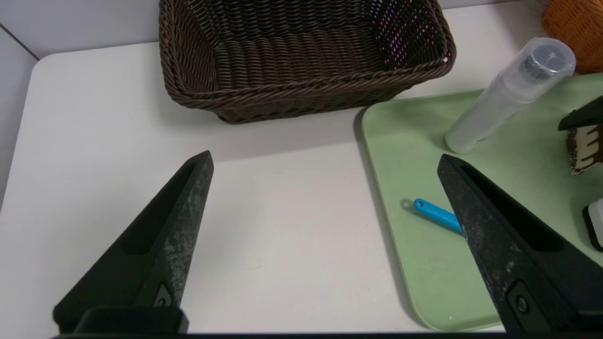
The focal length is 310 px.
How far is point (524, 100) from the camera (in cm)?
26.6
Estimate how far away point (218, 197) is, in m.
0.352
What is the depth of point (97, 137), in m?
0.382
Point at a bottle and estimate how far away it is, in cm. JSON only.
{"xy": [508, 94], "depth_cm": 26.8}
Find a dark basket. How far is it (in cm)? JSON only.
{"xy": [302, 89], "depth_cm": 29.0}
